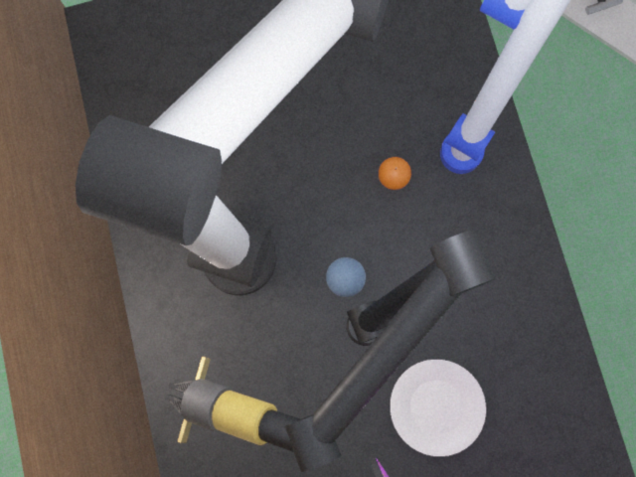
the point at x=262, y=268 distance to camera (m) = 1.41
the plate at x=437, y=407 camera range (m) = 1.38
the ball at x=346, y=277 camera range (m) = 1.36
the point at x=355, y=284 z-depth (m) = 1.37
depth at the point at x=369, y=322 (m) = 1.21
